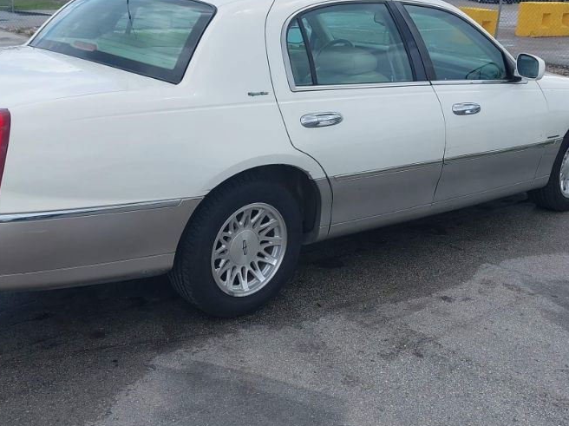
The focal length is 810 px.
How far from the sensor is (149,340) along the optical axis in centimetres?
380

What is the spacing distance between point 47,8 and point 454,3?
13.4 m

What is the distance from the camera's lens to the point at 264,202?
395 centimetres

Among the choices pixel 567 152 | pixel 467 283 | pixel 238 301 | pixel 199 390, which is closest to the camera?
pixel 199 390

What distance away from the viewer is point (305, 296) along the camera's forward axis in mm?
4441

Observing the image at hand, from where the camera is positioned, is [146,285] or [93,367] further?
[146,285]

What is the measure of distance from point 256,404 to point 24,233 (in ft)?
3.83

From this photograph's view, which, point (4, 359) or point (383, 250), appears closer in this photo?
point (4, 359)

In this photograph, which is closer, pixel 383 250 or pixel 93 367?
pixel 93 367

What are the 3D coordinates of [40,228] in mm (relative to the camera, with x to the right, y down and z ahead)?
(-979, 63, 3194)

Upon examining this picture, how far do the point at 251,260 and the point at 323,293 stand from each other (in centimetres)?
62

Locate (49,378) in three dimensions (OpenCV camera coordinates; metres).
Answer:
(-1.00, 0.70, 3.40)

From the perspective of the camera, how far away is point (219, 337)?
389 centimetres

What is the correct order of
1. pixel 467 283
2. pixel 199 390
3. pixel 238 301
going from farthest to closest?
pixel 467 283 → pixel 238 301 → pixel 199 390

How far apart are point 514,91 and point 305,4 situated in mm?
1773

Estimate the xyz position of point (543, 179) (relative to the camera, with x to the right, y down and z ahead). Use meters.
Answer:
(1.82, -0.24, 5.80)

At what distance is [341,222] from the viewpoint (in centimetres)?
439

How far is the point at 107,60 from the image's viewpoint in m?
4.05

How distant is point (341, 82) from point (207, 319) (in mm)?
1439

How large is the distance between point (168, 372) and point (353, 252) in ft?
6.34

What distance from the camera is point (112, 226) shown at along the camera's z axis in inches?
134

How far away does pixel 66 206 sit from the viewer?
3247 millimetres

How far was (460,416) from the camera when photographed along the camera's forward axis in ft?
11.1
